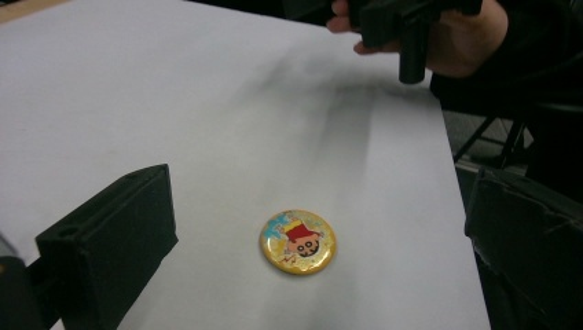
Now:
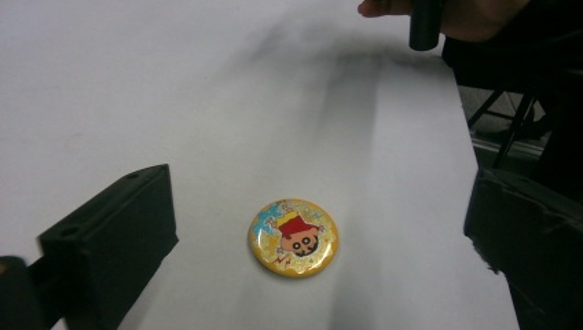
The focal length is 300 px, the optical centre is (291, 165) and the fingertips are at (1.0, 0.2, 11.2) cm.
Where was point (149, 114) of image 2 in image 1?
[170, 136]
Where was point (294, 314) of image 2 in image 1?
[299, 304]
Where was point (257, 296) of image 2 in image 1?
[267, 289]
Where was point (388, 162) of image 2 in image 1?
[380, 180]
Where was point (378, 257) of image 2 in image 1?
[371, 260]
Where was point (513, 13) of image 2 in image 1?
[488, 54]
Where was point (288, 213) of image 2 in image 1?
[294, 221]
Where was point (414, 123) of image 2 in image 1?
[403, 146]
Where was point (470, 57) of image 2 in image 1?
[455, 88]
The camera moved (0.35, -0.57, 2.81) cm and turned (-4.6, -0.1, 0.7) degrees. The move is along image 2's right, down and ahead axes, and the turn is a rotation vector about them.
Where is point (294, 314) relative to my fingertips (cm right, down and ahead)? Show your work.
Same point in image 1: (299, 304)
Lens distortion: small
Corrected for the turn = (299, 304) rotated by (4.6, 0.1, -0.7) degrees = (301, 276)
Parallax in y = 276 - 314 = -38 px
Pixels from centre = 276 - 165 = 111 px
Depth = (focal length * move down - pixels from centre * move ahead) / parallax = (300 * (-0.57) - 111 * 2.81) / (-38) = (-171 - 311.91) / (-38) = -482.91 / (-38) = 12.7 cm
Right of the camera = (x - centre x) * depth / focal length = (294 - 291) * 12.7 / 300 = 0.1 cm
Down from the camera = (y - centre y) * depth / focal length = (314 - 165) * 12.7 / 300 = 6.3 cm
Offset = (right, down, depth) - fingertips = (0.1, 6.3, 12.7) - (1.0, 0.2, 11.2) = (-0.9, 6.1, 1.5) cm
Between the fingers? no
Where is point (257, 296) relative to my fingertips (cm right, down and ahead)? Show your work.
Same point in image 1: (267, 289)
Lens distortion: small
Corrected for the turn = (267, 289) rotated by (4.6, 0.1, -0.7) degrees = (270, 262)
Parallax in y = 262 - 296 = -34 px
Pixels from centre = 262 - 165 = 97 px
Depth = (focal length * move down - pixels from centre * move ahead) / parallax = (300 * (-0.57) - 97 * 2.81) / (-34) = (-171 - 272.57) / (-34) = -443.57 / (-34) = 13.0 cm
Right of the camera = (x - centre x) * depth / focal length = (257 - 291) * 13.0 / 300 = -1.5 cm
Down from the camera = (y - centre y) * depth / focal length = (296 - 165) * 13.0 / 300 = 5.7 cm
Offset = (right, down, depth) - fingertips = (-1.5, 5.7, 13.0) - (1.0, 0.2, 11.2) = (-2.5, 5.5, 1.8) cm
Between the fingers? no
